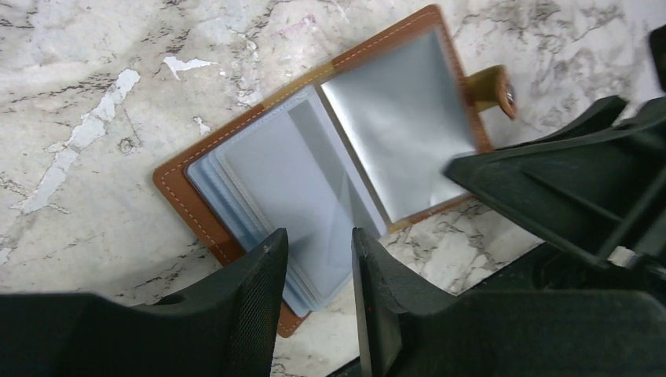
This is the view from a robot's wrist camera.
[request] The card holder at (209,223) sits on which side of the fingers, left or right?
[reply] left
